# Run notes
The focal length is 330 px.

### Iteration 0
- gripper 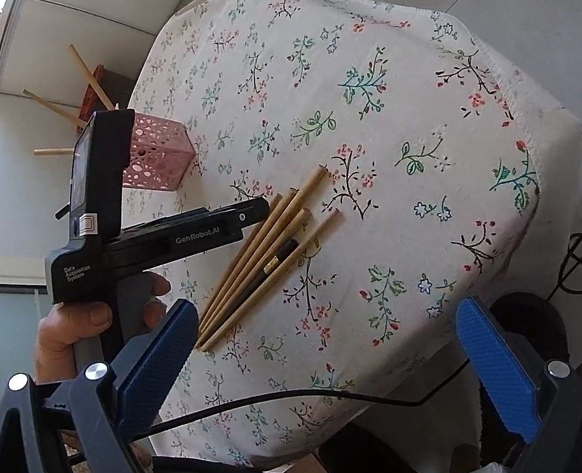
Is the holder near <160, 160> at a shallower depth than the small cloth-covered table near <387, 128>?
No.

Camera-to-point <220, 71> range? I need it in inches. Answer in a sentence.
Point <220, 71> has a depth from the camera of 14.1 inches.

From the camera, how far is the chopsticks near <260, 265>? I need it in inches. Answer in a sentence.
The camera sees the chopsticks near <260, 265> at a depth of 11.2 inches.

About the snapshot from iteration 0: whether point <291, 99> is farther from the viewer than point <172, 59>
No.

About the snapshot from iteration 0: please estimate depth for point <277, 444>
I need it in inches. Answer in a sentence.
The distance from the camera to point <277, 444> comes out to 11.1 inches.


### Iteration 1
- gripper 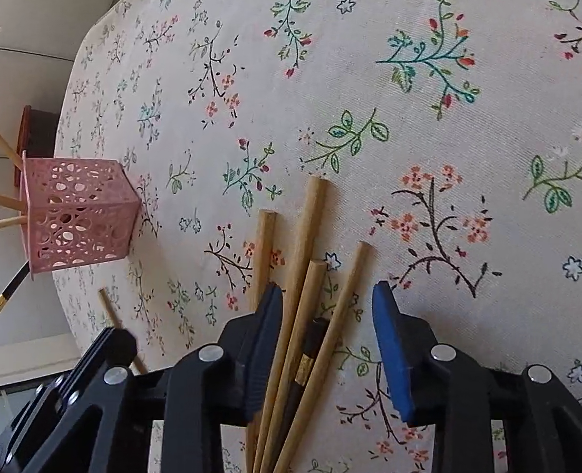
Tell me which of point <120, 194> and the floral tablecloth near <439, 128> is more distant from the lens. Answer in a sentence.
Between point <120, 194> and the floral tablecloth near <439, 128>, the more distant from the lens is point <120, 194>.

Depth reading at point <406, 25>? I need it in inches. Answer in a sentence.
The depth at point <406, 25> is 4.5 inches.

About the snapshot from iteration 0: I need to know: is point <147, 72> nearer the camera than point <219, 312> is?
No.

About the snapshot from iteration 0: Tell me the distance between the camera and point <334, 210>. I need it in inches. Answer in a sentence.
From the lens, point <334, 210> is about 9.3 inches away.

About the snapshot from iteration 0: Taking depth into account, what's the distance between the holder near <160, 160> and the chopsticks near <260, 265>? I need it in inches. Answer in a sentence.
As the crow flies, the holder near <160, 160> to the chopsticks near <260, 265> is 7.6 inches.

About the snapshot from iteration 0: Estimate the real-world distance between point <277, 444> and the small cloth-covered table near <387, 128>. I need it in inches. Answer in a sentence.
The distance separating point <277, 444> and the small cloth-covered table near <387, 128> is roughly 12.1 inches.

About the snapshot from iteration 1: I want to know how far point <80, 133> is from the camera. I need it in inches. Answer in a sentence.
The picture puts point <80, 133> at a depth of 14.0 inches.

